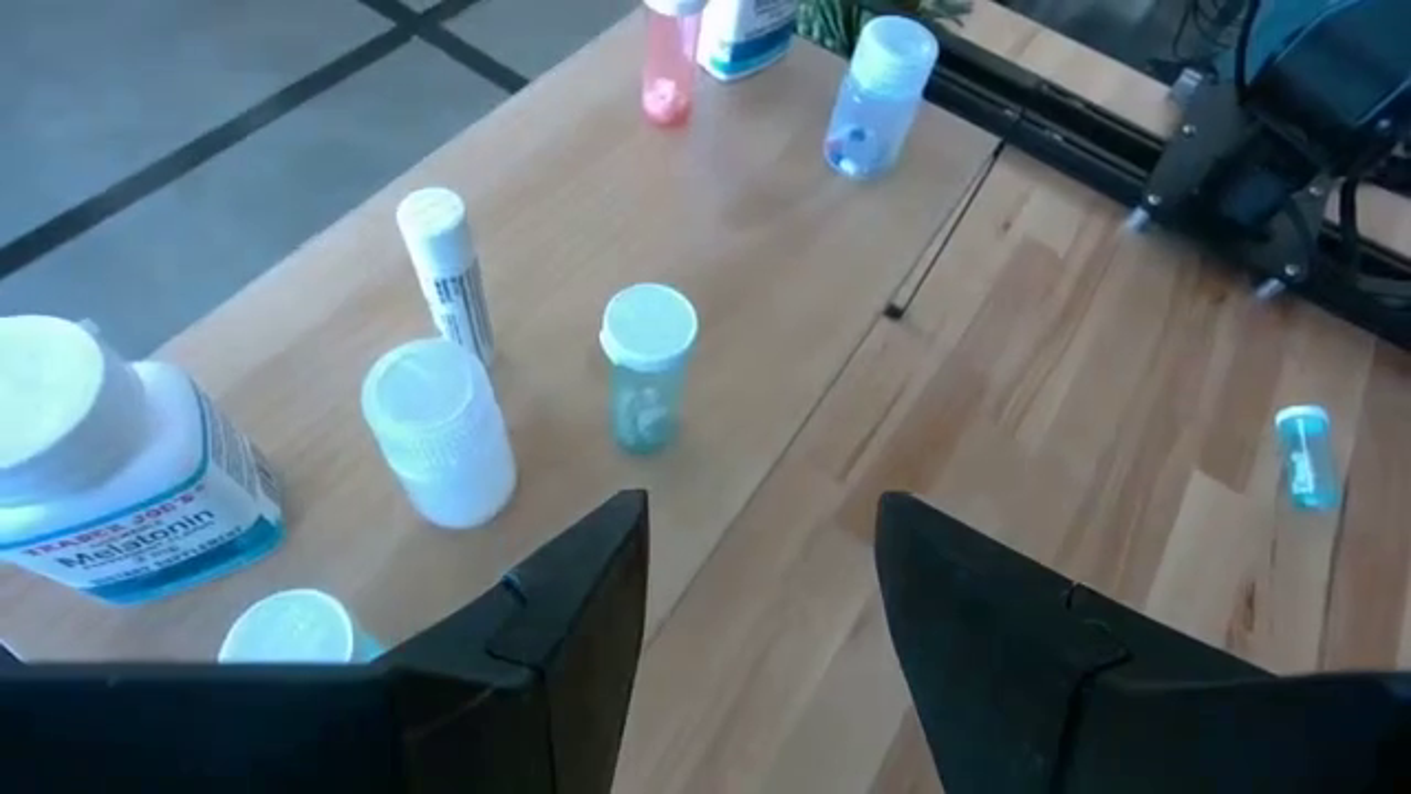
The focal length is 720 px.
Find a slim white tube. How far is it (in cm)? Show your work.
Pixel: (448, 270)
Edge pixels: (419, 285), (479, 272)
Apparent size = √((479 − 419)² + (285 − 272)²) = 61 px
True size ≈ 1.8 cm
Depth = focal length × true size ÷ apparent size = 720 × 1.8 ÷ 61 = 21.2 cm
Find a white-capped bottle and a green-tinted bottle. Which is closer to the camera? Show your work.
White-capped bottle: pixel (437, 433), depth ≈ 17.7 cm
Green-tinted bottle: pixel (647, 369), depth ≈ 19.8 cm
Comparison: 17.7 < 19.8
Answer: white-capped bottle
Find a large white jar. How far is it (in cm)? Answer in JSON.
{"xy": [100, 477], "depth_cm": 15.7}
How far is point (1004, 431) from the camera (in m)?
0.447
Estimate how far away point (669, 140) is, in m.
0.329
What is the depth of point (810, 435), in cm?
43.0
